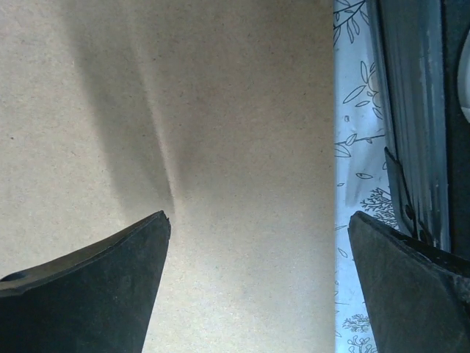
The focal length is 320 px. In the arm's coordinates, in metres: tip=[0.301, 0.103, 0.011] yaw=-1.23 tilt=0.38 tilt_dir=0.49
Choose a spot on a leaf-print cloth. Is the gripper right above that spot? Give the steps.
Leaf-print cloth: at (361, 183)
Spot straight below the gripper: (259, 209)
Error right in the image ~ 0.047 m
Error up in the image ~ 0.016 m
Image right, in the arm's axes = (cos(yaw), sin(yaw)) = (cos(-1.23), sin(-1.23)) = (0.334, -0.942)
Image up, in the arm's axes = (-sin(yaw), cos(yaw)) = (0.942, 0.334)
Move = error right * image right + error up * image up = 0.047 * (0.334, -0.942) + 0.016 * (0.942, 0.334) = (0.031, -0.039) m
Target = tip + move = (0.301, 0.103) + (0.031, -0.039) = (0.332, 0.064) m
Length of the move = sqrt(0.031**2 + (-0.039)**2) = 0.050 m
Lined up (within 0.02 m)? 0.050 >= 0.02, so no
